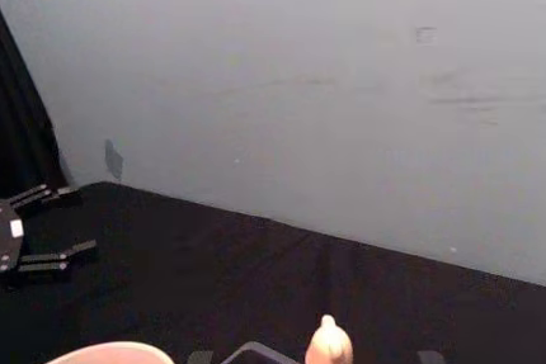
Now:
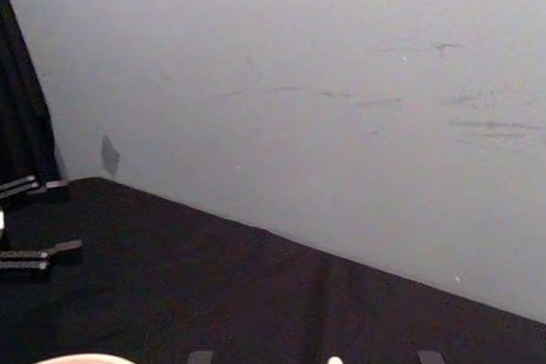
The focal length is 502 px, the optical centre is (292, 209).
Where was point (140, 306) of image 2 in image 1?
[156, 298]
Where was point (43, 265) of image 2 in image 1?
[63, 266]
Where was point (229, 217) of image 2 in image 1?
[233, 209]
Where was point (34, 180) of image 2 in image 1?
[47, 188]
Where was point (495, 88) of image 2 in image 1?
[471, 65]
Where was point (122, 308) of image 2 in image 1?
[139, 302]
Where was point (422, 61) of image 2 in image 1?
[401, 45]
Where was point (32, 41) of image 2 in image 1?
[29, 54]
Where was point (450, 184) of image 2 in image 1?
[437, 159]
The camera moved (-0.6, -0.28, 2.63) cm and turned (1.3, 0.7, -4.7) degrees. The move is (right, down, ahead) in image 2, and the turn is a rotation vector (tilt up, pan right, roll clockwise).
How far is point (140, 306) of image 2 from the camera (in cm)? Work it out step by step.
Same point in image 1: (156, 298)
Lens distortion: small
With the camera's turn undone = (156, 298) rotated by (-1.3, -0.7, 4.7) degrees = (141, 298)
Shift in y = 298 - 306 = -8 px, too small to triangulate
Estimated depth: about 49.5 cm
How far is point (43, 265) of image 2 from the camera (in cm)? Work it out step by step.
Same point in image 1: (63, 266)
Lens distortion: small
With the camera's turn undone = (63, 266) rotated by (-1.3, -0.7, 4.7) degrees = (51, 259)
Shift in x = 51 - 43 = 8 px, too small to triangulate
Estimated depth: about 35.7 cm
